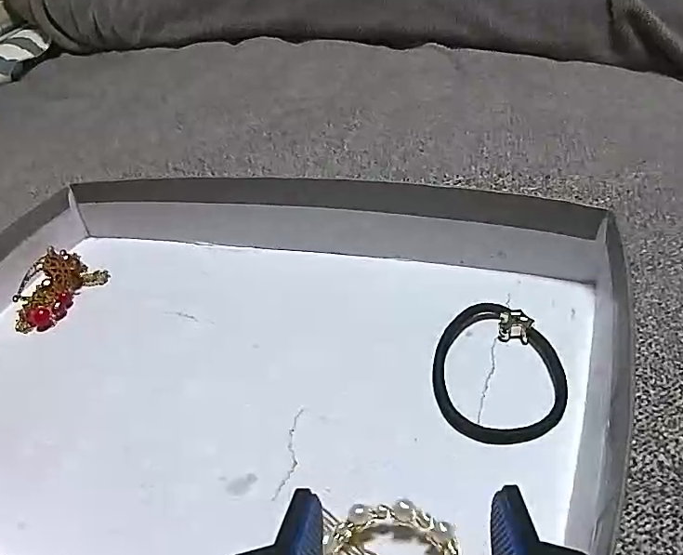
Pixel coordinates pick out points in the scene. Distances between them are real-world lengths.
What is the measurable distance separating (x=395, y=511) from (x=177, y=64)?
65.9cm

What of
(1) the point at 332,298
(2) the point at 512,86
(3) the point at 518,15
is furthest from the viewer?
(3) the point at 518,15

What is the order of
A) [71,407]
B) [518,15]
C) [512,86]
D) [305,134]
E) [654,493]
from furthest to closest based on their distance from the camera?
[518,15] > [512,86] > [305,134] > [71,407] > [654,493]

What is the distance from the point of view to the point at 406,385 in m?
0.187

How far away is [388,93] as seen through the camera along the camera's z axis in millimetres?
468

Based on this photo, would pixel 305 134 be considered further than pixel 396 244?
Yes

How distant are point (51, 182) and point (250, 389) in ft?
1.043

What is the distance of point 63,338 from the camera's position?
24.3cm

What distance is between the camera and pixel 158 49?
77.3 centimetres

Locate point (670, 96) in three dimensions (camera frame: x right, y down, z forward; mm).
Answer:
(287, -175, 438)

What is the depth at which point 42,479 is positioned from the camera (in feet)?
0.569

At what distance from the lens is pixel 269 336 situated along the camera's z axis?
0.721 ft

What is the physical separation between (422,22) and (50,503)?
0.601 metres

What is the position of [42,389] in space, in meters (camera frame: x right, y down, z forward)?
(-0.127, 0.042, 0.215)

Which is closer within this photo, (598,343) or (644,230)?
(598,343)

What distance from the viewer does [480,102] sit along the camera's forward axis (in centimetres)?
43.1

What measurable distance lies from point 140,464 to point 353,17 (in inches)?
23.78

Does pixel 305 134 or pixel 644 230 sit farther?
pixel 305 134

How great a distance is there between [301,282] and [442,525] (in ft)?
0.436

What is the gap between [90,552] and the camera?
0.483 feet

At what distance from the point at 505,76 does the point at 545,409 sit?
0.404 metres

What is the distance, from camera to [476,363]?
0.190 m

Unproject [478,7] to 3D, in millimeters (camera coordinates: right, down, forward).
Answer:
(142, -306, 578)
